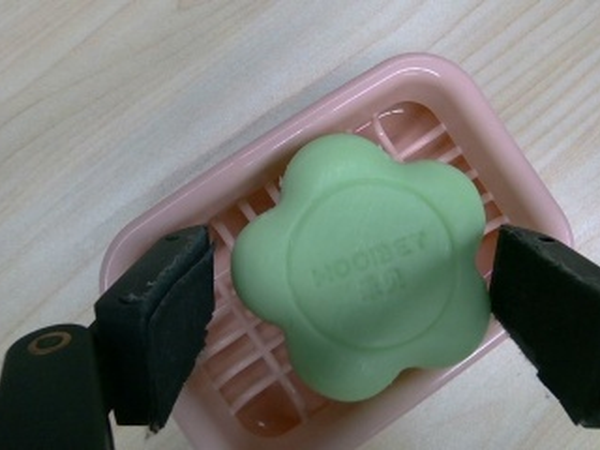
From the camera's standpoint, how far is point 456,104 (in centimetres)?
12.2

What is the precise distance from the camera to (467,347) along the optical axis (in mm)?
94

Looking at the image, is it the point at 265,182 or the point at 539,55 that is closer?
the point at 265,182

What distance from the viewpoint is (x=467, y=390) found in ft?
0.47

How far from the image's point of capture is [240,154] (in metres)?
0.12

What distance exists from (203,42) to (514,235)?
123 millimetres

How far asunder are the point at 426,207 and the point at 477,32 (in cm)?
9.6

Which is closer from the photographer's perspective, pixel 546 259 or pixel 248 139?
pixel 546 259

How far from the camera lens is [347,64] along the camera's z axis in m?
0.15

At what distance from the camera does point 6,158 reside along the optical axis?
0.14 meters

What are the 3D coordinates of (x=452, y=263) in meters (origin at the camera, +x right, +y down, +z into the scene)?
(0.036, 0.009, 0.094)

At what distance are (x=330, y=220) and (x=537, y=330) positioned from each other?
4.8 centimetres

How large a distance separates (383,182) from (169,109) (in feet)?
0.29

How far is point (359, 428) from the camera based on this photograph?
11.1cm

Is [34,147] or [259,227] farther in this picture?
[34,147]

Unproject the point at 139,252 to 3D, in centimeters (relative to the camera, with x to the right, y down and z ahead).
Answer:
(-4.4, 0.8, 11.5)

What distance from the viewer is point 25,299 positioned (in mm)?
142

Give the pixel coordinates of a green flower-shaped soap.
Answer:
(360, 269)

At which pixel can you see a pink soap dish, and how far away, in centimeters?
[520,169], 12.0 centimeters
